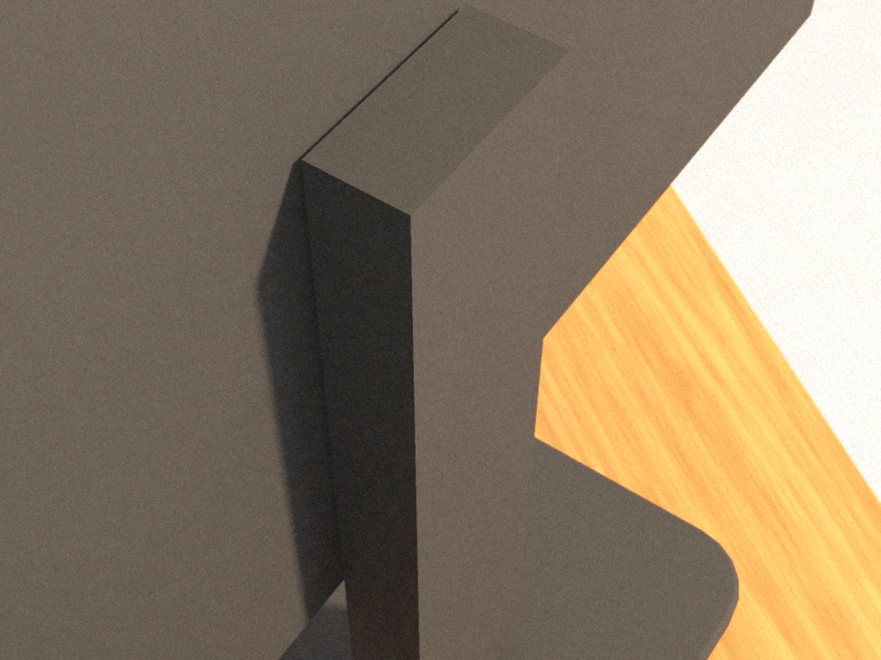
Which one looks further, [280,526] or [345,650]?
[345,650]

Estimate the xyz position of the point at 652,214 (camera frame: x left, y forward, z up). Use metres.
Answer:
(-0.094, 0.646, 0.051)

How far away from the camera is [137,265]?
0.803ft

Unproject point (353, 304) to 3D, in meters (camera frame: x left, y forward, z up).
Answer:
(0.018, 0.296, 0.005)

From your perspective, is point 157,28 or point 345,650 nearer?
point 157,28

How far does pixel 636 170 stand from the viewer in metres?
0.456

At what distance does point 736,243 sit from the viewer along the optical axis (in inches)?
69.31

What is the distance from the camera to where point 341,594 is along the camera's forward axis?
0.517m

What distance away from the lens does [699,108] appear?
0.483 metres

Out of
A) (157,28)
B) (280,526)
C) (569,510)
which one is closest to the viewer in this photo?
(157,28)

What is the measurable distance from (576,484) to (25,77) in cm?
37.4

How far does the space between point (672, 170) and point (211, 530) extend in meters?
0.237

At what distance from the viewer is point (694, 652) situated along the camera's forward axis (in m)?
0.503

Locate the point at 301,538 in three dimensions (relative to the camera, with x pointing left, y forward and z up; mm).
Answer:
(34, 362, -52)

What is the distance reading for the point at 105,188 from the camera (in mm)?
227

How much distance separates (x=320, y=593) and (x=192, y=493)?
0.327ft

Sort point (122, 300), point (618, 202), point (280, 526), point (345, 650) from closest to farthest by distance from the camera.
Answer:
point (122, 300) → point (280, 526) → point (618, 202) → point (345, 650)

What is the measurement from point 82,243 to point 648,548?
13.41 inches

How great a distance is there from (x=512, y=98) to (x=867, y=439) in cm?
138.5

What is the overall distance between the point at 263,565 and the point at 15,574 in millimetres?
99

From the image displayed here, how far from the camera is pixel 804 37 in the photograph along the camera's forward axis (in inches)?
78.66

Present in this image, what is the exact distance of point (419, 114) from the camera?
0.280m
